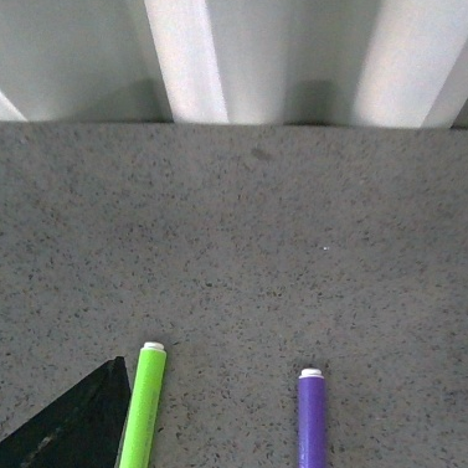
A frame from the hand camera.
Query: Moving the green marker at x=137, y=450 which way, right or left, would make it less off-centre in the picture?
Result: right
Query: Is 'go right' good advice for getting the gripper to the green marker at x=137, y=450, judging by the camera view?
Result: no
